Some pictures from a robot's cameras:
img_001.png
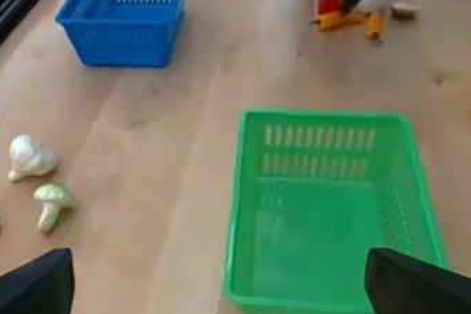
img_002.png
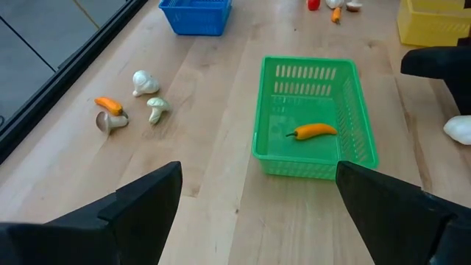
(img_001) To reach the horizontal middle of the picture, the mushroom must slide right.
